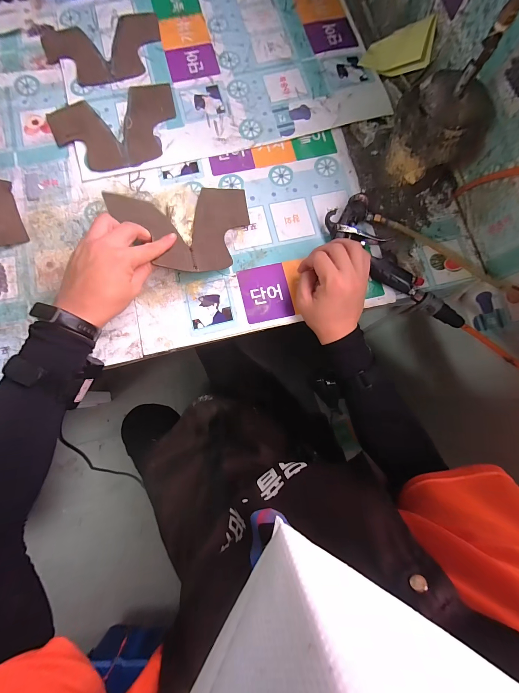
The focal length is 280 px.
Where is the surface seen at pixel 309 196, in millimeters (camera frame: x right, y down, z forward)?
(81, -244, 448)

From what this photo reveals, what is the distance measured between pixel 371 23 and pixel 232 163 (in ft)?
1.32

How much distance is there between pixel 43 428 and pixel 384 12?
85.8 cm

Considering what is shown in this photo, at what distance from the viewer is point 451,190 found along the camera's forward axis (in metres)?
0.45

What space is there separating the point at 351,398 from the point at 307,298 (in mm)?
161

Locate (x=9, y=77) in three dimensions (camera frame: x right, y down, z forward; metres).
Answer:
(-0.425, -0.457, 0.469)

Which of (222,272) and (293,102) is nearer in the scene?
(222,272)

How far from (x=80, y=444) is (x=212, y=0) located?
128.7 cm

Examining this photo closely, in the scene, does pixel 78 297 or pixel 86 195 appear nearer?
pixel 78 297

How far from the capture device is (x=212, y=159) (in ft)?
1.49

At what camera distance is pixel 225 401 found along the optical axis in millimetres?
637

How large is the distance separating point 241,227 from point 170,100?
270mm

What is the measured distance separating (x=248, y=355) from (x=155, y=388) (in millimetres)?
499

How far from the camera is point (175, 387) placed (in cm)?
107.7

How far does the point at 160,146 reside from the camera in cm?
45.4

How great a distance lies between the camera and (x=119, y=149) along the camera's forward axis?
44.6 centimetres

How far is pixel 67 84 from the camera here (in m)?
0.47

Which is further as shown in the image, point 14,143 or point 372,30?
point 372,30

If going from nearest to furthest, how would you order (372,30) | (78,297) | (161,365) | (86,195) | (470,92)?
(78,297) → (470,92) → (86,195) → (372,30) → (161,365)

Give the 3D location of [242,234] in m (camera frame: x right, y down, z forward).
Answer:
(-0.027, -0.174, 0.428)

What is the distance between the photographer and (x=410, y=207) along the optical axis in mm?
439

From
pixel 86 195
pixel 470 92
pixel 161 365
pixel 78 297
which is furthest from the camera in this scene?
pixel 161 365

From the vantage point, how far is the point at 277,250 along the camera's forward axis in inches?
16.84
